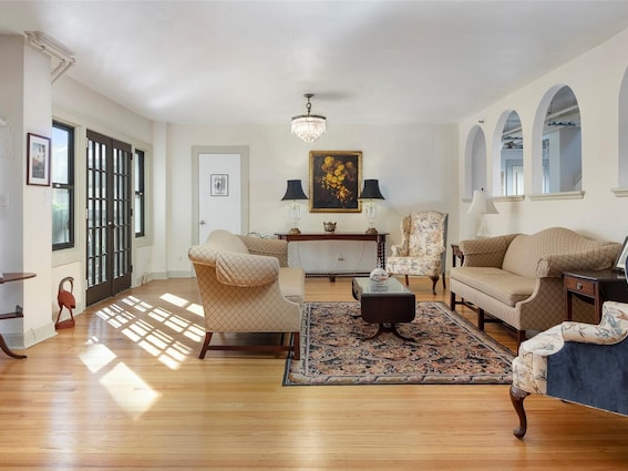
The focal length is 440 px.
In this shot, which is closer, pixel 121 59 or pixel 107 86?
pixel 121 59

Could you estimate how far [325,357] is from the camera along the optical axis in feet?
10.6

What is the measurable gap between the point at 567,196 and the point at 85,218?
16.5ft

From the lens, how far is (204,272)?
3.14 meters

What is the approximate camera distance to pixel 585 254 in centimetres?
301

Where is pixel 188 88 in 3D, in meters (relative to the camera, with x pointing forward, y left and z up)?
(5.02, 1.41, 1.66)

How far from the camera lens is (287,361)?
10.4ft

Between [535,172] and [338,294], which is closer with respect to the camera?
[535,172]

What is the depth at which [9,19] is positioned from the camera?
322 centimetres

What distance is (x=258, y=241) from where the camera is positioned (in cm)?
487

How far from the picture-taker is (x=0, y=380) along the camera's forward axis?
2867 mm

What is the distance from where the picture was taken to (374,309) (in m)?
3.44

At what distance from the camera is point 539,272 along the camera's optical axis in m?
3.12

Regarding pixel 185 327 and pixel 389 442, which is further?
pixel 185 327

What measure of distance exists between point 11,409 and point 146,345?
1.20 m

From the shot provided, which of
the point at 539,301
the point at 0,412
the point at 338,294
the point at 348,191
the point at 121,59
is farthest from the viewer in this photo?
the point at 348,191

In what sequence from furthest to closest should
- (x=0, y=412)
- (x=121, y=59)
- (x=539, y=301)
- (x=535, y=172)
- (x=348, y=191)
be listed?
(x=348, y=191) > (x=535, y=172) > (x=121, y=59) > (x=539, y=301) > (x=0, y=412)

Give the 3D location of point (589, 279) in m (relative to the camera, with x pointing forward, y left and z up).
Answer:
(2.64, -1.69, -0.27)

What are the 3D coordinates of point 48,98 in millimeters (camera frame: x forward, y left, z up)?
(3813, 2252, 1165)

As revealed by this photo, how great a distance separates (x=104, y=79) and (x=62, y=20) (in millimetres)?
1467

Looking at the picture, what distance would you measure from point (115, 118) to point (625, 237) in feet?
18.6

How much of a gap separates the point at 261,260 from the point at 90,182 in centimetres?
307

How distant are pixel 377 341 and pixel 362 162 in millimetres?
4133
